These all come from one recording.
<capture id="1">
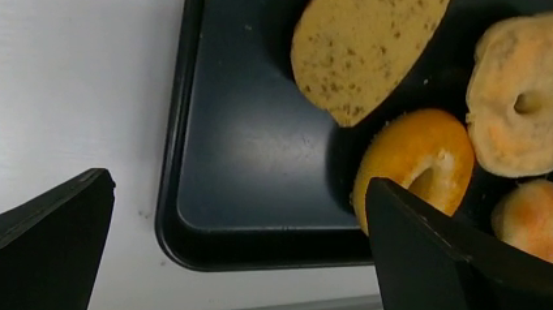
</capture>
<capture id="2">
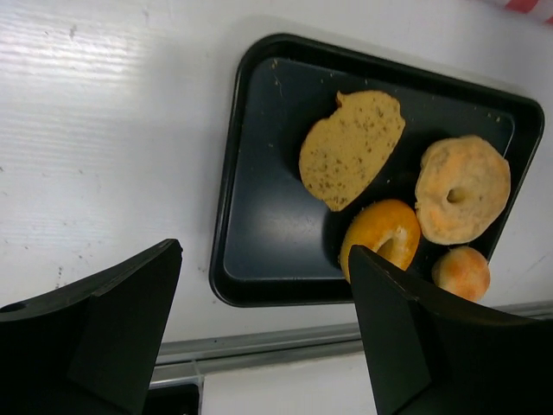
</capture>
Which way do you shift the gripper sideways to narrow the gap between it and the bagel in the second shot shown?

Right.

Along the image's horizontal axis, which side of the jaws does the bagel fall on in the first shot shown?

Right.

